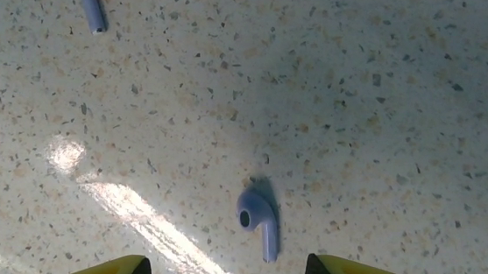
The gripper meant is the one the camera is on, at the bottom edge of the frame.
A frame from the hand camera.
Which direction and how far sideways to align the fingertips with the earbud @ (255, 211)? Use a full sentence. Compared with the fingertips, the earbud @ (255, 211) sits off to the side by 1.1 centimeters to the right.
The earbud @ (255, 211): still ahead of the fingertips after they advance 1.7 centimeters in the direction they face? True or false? true
